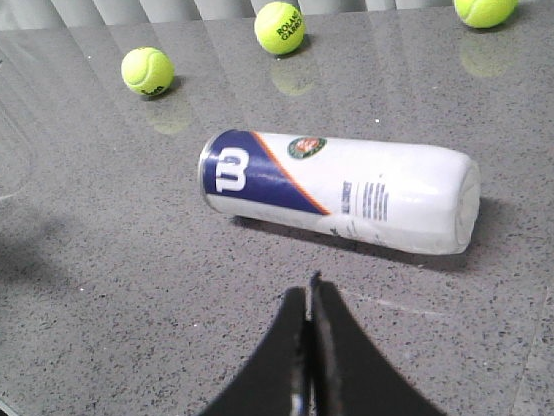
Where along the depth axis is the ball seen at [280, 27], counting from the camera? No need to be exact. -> 64 cm from the camera.
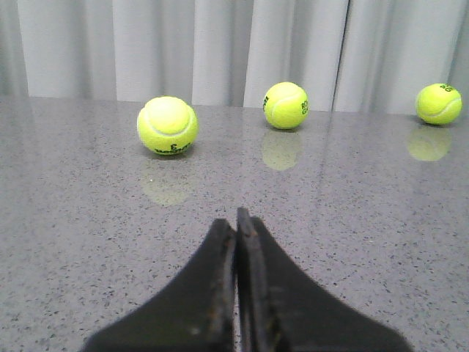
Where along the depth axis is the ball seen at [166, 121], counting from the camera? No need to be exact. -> 38 cm from the camera.
